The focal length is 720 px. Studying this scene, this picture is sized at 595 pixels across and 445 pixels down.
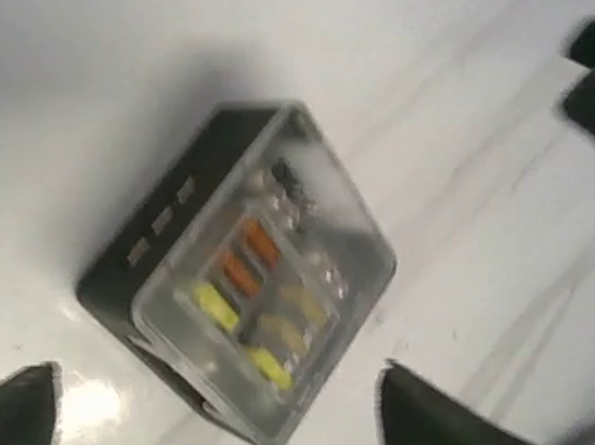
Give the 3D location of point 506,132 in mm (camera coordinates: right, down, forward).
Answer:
(104, -45, 380)

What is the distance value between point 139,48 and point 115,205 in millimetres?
49

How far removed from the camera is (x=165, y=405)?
0.811 feet

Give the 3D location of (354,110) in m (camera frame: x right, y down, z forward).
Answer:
(0.022, -0.045, 0.297)

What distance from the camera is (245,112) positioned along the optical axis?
0.783ft

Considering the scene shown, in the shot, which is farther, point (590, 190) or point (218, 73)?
point (590, 190)

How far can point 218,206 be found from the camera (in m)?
0.21

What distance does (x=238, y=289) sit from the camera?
0.717 ft

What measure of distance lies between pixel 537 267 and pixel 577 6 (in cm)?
14.3

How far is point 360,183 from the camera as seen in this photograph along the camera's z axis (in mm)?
306

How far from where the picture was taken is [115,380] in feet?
0.76

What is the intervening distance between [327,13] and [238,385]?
144mm

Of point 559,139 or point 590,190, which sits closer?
point 559,139

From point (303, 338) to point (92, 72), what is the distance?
0.11m

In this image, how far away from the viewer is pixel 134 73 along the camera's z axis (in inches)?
8.75

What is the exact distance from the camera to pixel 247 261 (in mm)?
220

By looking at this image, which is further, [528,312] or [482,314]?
[528,312]

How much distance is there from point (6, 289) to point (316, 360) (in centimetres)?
10.6

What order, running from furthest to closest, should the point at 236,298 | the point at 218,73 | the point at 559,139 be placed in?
1. the point at 559,139
2. the point at 218,73
3. the point at 236,298

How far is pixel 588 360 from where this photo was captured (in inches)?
19.71

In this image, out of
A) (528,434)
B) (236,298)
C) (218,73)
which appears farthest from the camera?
(528,434)

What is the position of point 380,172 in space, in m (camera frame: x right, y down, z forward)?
(0.035, -0.021, 0.314)

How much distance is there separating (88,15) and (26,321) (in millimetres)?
92
